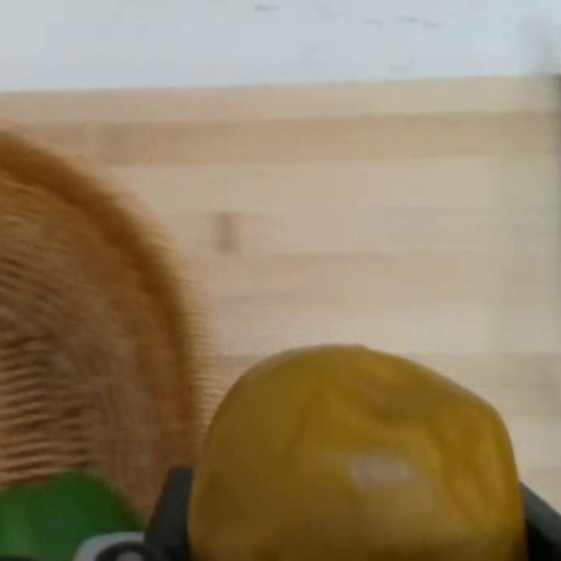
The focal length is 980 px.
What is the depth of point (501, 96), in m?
0.461
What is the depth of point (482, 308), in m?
0.414
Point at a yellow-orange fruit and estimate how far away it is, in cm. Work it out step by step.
Pixel: (355, 503)
Opposite edges: (189, 504), (522, 504)
Apparent size = 522 - 189 = 333 px
True size ~ 4.9 cm
Depth = focal length * true size / apparent size = 980 * 4.9 / 333 = 14.4 cm
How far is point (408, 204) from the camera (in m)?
0.440
